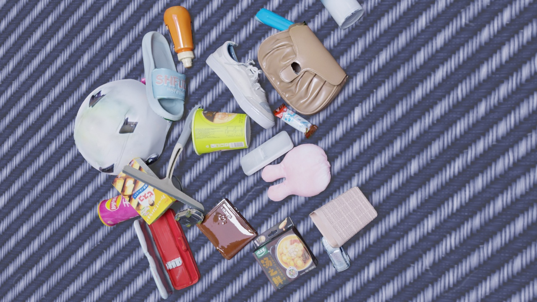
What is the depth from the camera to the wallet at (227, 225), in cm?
93.8
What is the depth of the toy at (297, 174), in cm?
88.7
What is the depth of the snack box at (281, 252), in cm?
89.6
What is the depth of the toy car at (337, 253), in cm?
87.2
